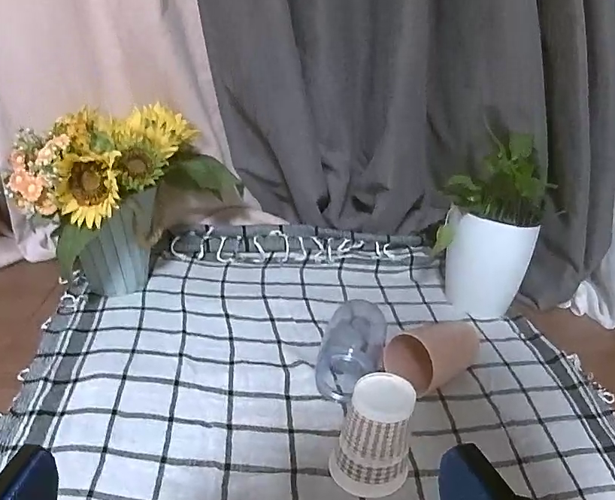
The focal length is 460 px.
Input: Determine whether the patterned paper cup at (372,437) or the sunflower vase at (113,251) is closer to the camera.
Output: The patterned paper cup.
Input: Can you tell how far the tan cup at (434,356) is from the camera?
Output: Approximately 46.2 centimeters.
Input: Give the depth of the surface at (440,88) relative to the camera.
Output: Approximately 73.0 centimeters.
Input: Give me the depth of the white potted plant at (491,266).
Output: Approximately 63.0 centimeters.
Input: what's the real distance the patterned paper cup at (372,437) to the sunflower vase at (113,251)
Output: Approximately 45.1 centimeters.
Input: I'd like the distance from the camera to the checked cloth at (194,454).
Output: Approximately 38.8 centimeters.
